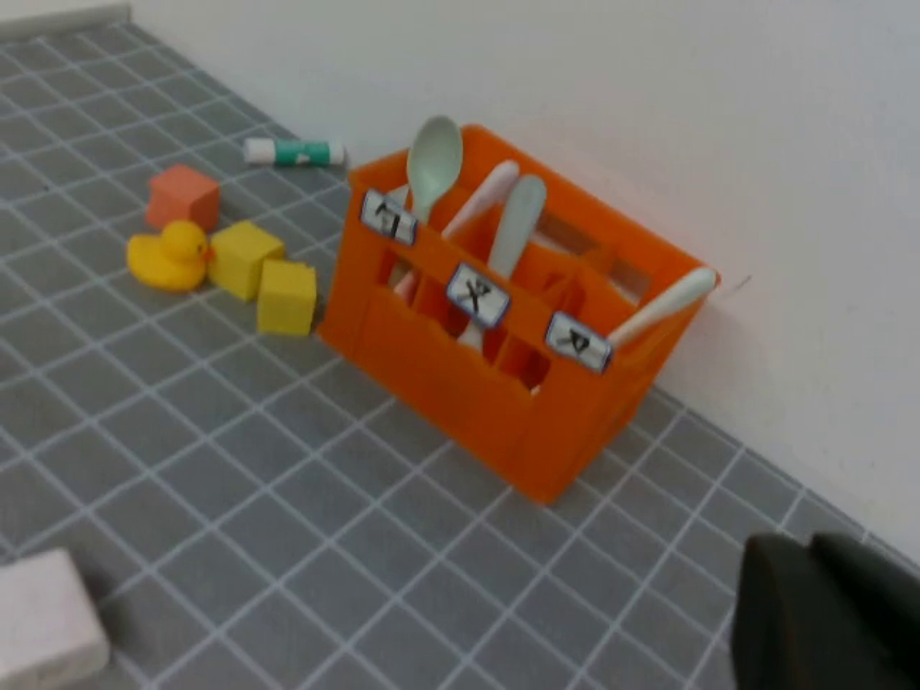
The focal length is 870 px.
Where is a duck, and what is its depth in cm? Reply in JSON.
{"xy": [170, 259], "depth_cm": 57.7}
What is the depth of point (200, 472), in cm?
48.7
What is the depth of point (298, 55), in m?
0.732
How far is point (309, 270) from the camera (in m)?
0.583
